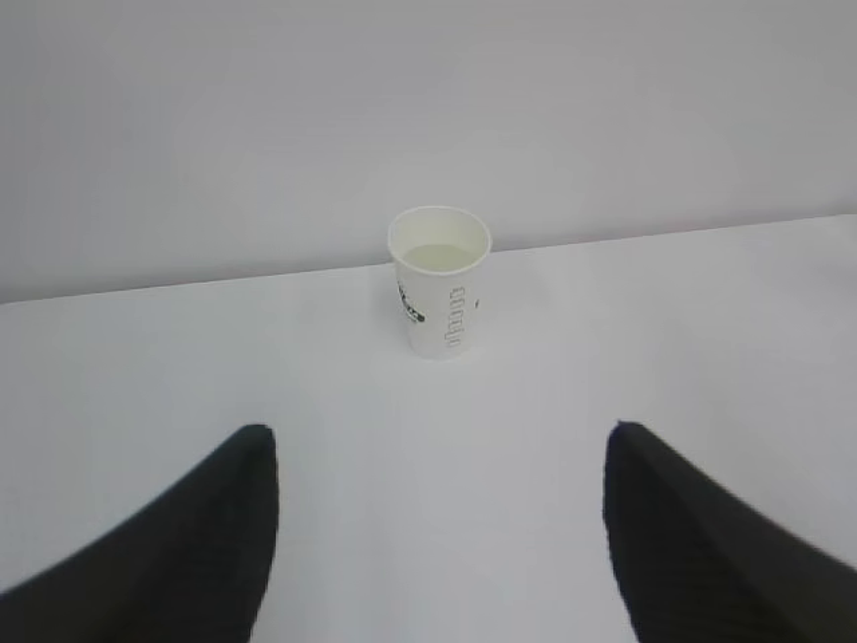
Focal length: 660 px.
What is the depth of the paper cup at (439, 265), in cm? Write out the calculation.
True span ≈ 13.2 cm
Endpoints: (439, 206), (439, 358)
Span in the image = 358 - 206 = 152 px
Depth = focal length * true span / span in the image = 660 * 13.2 / 152 = 57.3 cm
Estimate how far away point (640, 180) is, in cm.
68.3
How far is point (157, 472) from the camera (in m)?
0.51
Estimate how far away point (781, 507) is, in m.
0.47
